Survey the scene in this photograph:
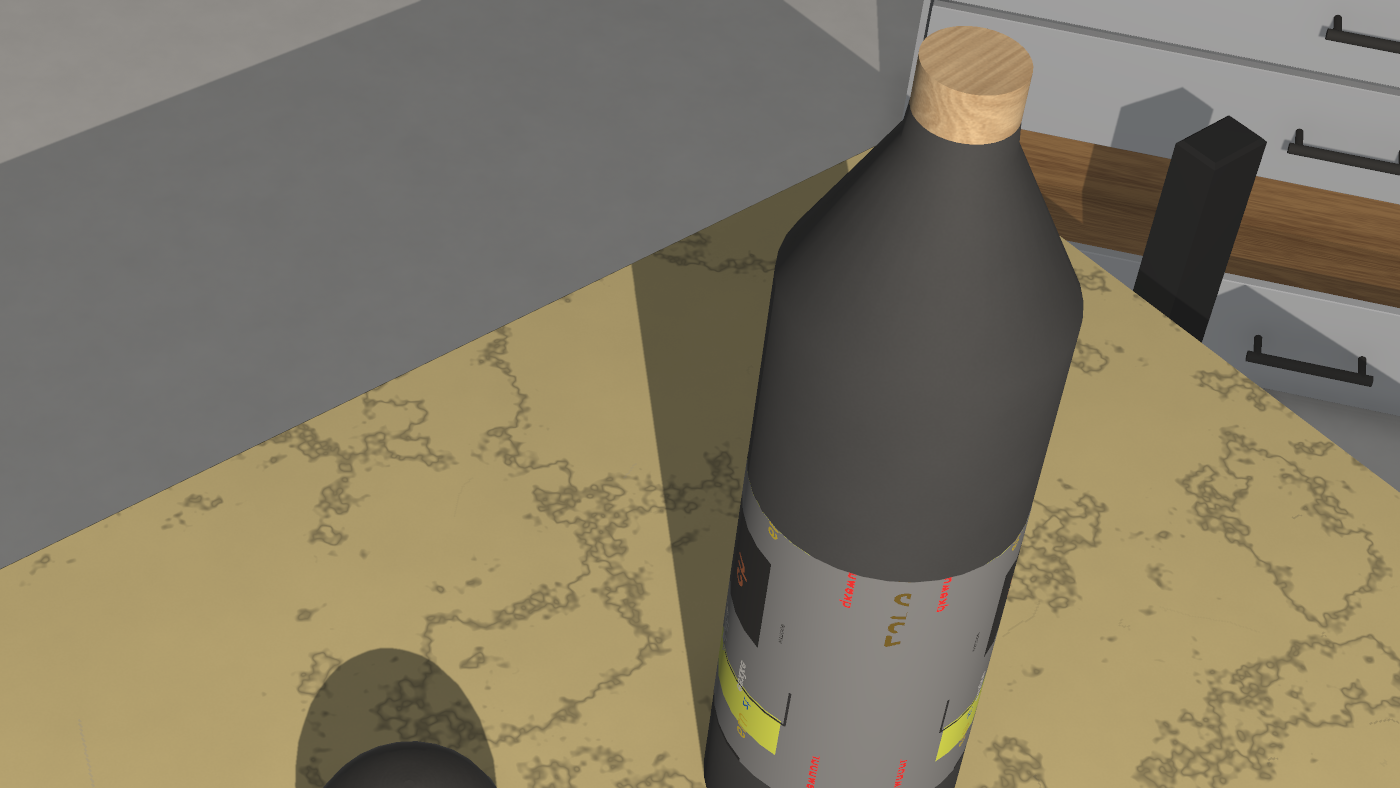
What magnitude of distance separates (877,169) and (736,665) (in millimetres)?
197

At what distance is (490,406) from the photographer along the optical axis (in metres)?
0.935

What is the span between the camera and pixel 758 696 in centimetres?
74.2

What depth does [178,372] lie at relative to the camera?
88.02 inches

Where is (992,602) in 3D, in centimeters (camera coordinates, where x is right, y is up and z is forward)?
(8.9, -6.4, 71.0)

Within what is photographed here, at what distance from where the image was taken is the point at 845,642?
0.702 m

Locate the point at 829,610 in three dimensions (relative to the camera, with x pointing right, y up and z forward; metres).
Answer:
(0.039, -0.065, 0.695)

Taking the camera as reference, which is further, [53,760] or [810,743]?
[53,760]

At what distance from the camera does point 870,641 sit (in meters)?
0.700

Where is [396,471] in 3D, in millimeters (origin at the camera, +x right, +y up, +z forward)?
(-118, -30, 905)

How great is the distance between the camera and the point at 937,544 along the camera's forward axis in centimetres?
67.0

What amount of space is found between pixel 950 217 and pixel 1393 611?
373 mm

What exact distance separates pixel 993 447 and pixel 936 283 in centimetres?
5.6

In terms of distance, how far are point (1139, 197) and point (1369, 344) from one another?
350 millimetres

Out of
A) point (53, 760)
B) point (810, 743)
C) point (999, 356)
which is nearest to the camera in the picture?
point (999, 356)

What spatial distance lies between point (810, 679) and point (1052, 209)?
1847mm

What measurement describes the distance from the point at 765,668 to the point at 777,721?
0.021 meters

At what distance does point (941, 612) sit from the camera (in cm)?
69.4

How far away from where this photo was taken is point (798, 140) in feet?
8.443

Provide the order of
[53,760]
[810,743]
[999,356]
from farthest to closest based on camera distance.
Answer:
[53,760] > [810,743] > [999,356]

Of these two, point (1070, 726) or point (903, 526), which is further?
point (1070, 726)

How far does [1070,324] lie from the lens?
0.643 meters
